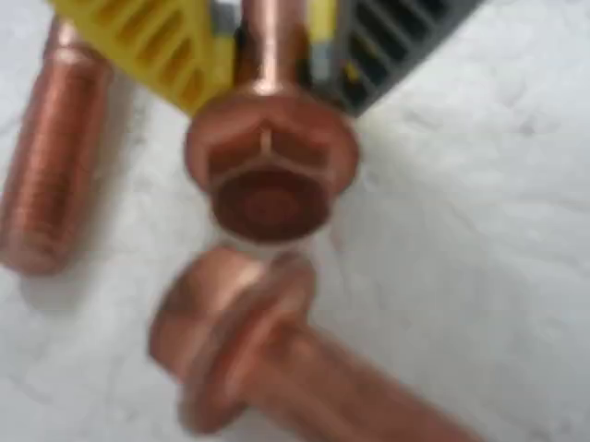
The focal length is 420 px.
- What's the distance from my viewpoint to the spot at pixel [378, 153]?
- Roughly 11.3 cm
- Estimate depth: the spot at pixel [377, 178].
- Roughly 11.6 cm
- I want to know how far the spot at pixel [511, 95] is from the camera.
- Roughly 11.0 cm
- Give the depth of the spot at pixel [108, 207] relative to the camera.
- Roughly 11.0 cm
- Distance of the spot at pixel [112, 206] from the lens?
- Roughly 11.0 cm
